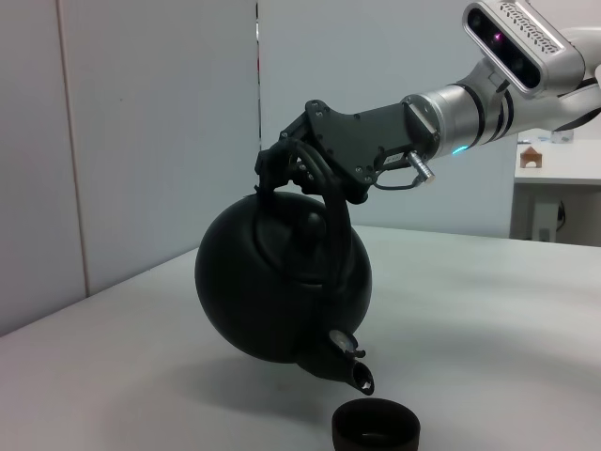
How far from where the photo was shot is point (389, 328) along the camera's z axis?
53.3cm

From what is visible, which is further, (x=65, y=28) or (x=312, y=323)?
(x=65, y=28)

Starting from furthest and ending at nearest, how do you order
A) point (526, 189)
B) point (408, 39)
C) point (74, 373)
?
point (526, 189) > point (408, 39) > point (74, 373)

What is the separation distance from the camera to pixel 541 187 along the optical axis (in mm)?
1705

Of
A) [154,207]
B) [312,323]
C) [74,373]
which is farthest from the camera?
[154,207]

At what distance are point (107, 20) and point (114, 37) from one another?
0.060 feet

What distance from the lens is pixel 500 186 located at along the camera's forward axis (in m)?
0.82

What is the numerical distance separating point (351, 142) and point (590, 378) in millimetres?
257

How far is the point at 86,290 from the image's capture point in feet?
2.06

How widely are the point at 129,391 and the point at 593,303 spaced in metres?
0.46

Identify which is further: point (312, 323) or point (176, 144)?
point (176, 144)

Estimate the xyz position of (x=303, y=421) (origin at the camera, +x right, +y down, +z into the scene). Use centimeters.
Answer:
(0.6, 13.1, 38.8)

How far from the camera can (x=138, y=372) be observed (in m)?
0.46

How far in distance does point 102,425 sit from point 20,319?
0.708ft

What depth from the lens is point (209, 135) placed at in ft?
2.66

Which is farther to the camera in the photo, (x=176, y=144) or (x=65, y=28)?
(x=176, y=144)

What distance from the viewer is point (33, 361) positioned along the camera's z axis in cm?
48.2

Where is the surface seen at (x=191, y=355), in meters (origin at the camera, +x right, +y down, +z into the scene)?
(-0.087, 0.108, 0.487)

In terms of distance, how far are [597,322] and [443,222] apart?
34.9 centimetres

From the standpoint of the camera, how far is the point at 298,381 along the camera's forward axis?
0.44 metres

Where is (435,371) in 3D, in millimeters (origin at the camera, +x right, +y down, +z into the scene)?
(110, 113, 451)

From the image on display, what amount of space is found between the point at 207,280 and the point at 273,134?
59.3 cm

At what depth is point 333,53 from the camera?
86.7 centimetres
